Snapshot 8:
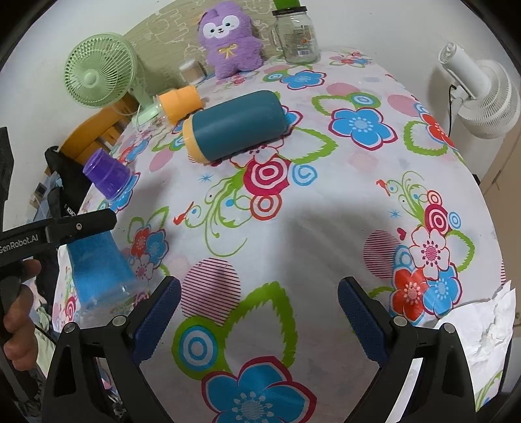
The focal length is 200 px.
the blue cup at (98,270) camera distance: 12.7 cm
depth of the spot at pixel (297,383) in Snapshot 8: 10.2 cm
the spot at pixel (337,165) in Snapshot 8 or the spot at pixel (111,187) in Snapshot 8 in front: The spot at pixel (337,165) in Snapshot 8
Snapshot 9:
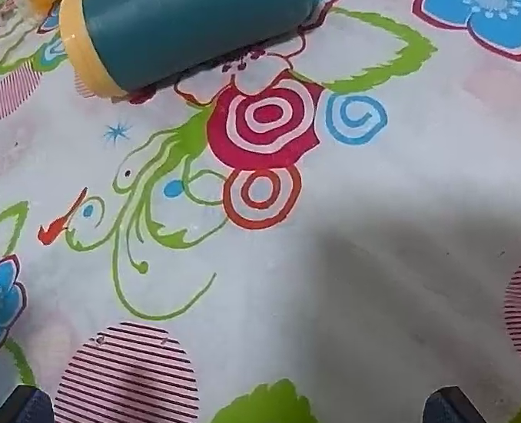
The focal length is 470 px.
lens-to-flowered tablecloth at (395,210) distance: 15.1 cm
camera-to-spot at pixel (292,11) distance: 19.5 cm
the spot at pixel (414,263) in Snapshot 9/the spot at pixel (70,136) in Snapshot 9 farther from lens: The spot at pixel (70,136) in Snapshot 9
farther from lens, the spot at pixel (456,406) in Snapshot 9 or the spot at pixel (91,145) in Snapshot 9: The spot at pixel (91,145) in Snapshot 9
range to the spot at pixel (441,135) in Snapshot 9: 16.2 cm
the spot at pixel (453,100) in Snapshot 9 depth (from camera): 16.9 cm
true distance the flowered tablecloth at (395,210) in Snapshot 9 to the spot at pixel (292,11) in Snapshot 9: 10.2 cm
